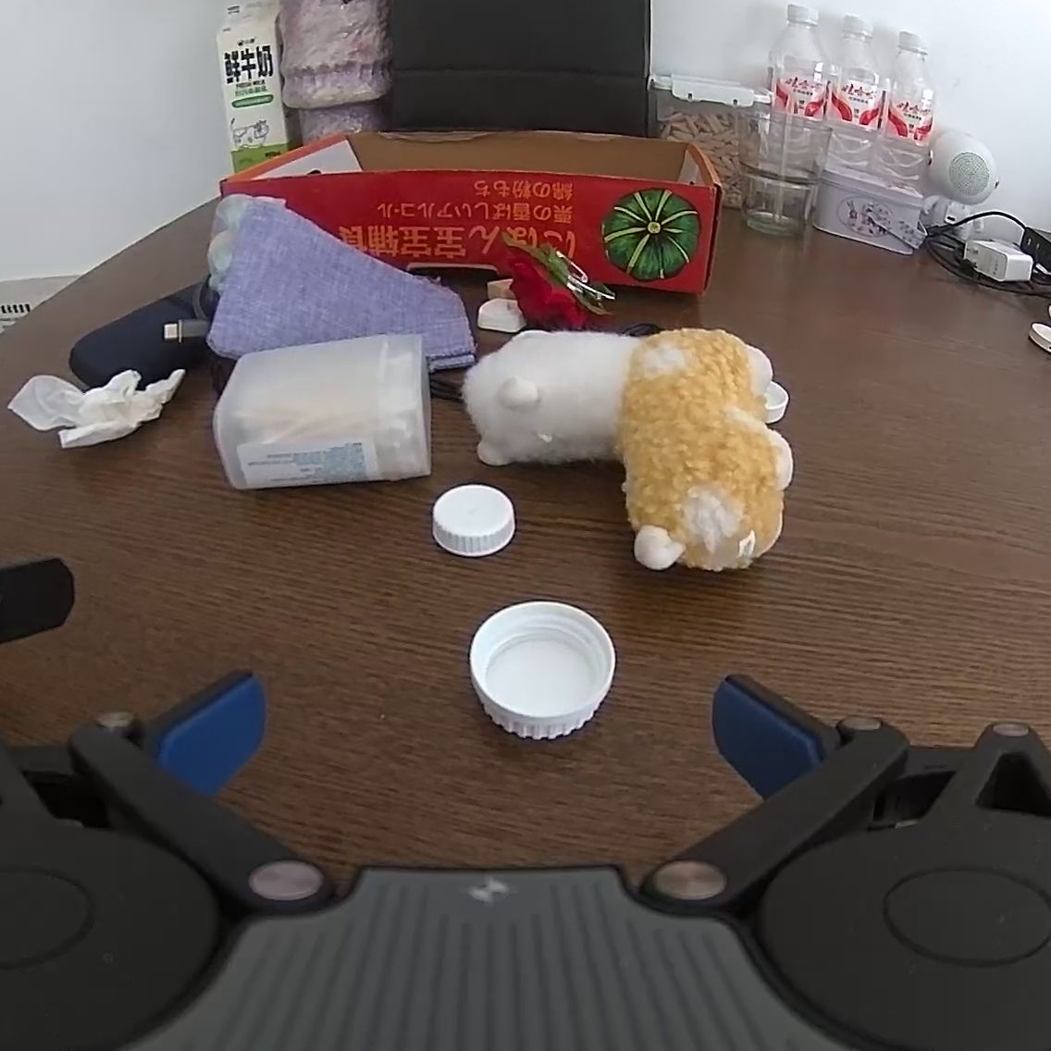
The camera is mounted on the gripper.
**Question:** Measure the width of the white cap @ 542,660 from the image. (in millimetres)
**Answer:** 40

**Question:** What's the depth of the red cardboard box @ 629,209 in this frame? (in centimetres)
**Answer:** 37.3

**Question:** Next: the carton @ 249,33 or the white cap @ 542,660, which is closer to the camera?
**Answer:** white cap

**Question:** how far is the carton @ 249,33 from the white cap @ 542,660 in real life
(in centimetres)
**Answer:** 76.1

